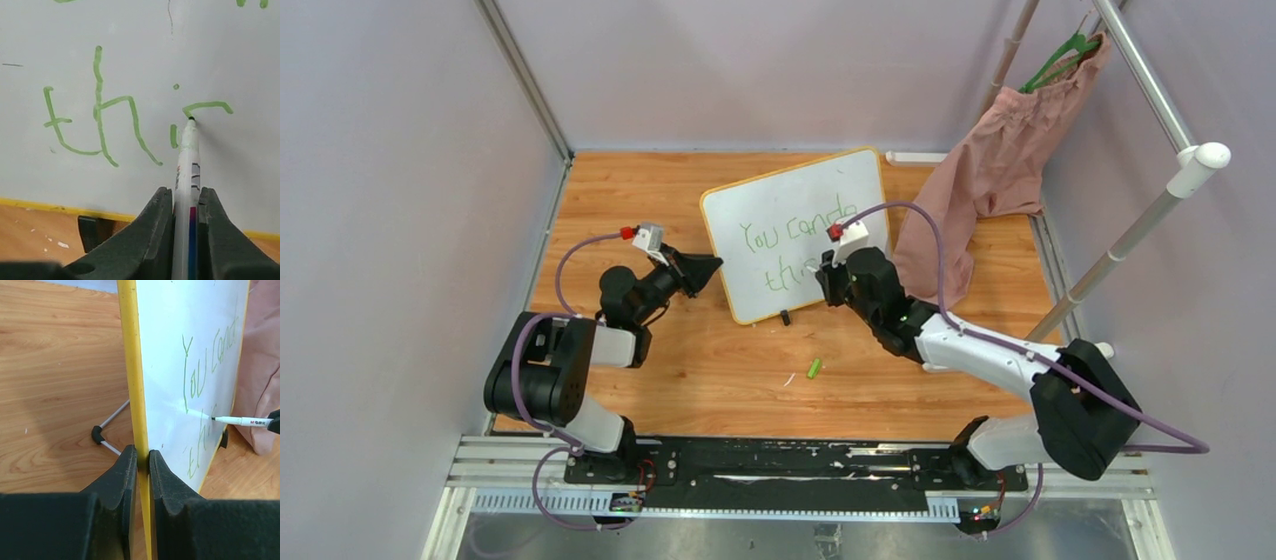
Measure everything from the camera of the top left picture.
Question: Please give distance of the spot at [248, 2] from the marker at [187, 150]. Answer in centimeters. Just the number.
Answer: 6.8

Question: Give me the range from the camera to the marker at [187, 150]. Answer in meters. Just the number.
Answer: 0.171

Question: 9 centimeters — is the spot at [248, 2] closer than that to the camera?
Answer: nope

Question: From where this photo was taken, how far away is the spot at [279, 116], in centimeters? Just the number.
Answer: 18.1

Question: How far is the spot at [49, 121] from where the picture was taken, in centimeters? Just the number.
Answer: 22.9

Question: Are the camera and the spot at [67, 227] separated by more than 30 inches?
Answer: nope

